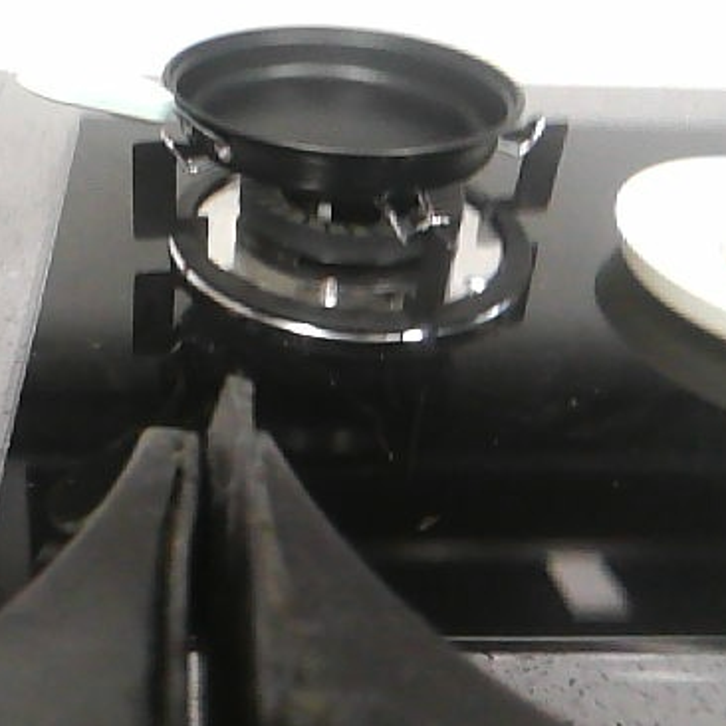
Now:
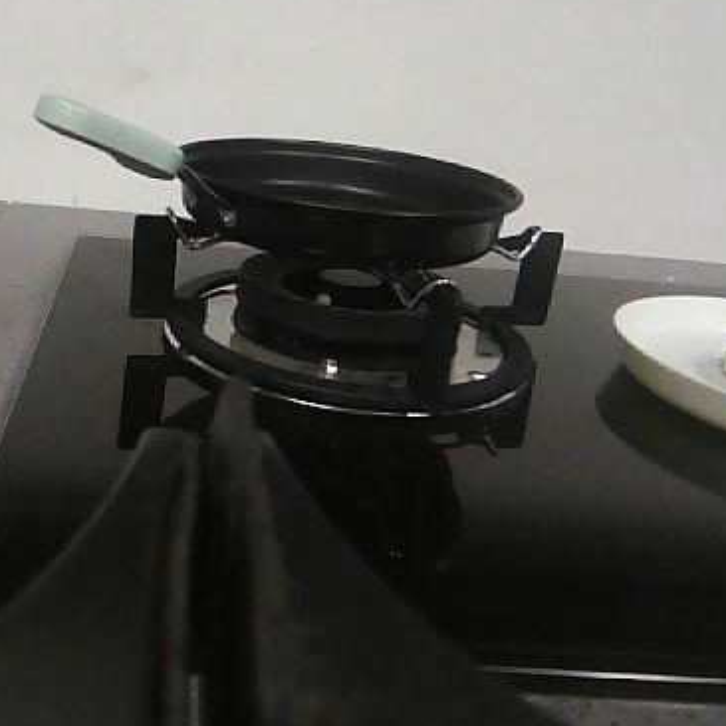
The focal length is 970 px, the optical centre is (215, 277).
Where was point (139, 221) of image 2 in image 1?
[137, 148]
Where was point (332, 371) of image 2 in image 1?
[331, 291]
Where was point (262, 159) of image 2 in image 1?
[260, 59]
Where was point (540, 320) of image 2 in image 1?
[543, 204]
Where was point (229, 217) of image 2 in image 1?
[224, 152]
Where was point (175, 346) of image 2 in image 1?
[180, 266]
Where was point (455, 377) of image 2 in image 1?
[451, 292]
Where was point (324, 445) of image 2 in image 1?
[322, 379]
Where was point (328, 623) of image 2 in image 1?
on the gripper
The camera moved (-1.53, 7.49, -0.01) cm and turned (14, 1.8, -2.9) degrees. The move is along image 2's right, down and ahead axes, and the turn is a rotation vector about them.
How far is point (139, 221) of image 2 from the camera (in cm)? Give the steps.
Match in image 1: (137, 148)
Lens distortion: small
With the camera's turn undone = (137, 148) rotated by (-14, -1.8, 2.9) degrees = (107, 382)
Disparity in y = 382 − 221 = 161 px
Pixels from centre = 382 − 277 = 105 px
Depth = (focal length × move down − pixels from centre × move ahead) / disparity = (970 × 7.49 − 105 × (-0.01)) / 161 = (7265.3 − (-1.05)) / 161 = 7266.35 / 161 = 45.1 cm
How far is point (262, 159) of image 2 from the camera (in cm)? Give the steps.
Match in image 1: (260, 59)
Lens distortion: small
With the camera's turn undone = (260, 59) rotated by (-14, -1.8, 2.9) degrees = (233, 301)
Disparity in y = 301 − 159 = 142 px
Pixels from centre = 301 − 277 = 24 px
Depth = (focal length × move down − pixels from centre × move ahead) / disparity = (970 × 7.49 − 24 × (-0.01)) / 142 = (7265.3 − (-0.24)) / 142 = 7265.54 / 142 = 51.2 cm
